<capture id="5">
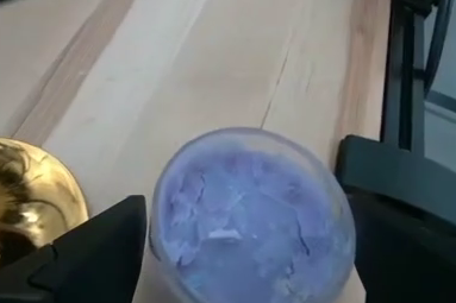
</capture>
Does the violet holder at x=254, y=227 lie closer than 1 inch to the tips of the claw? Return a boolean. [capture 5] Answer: true
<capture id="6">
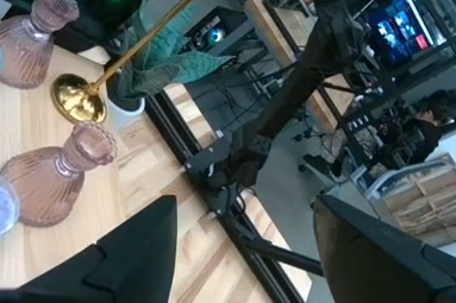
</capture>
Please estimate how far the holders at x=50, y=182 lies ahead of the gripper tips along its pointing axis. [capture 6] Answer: about 7.4 inches
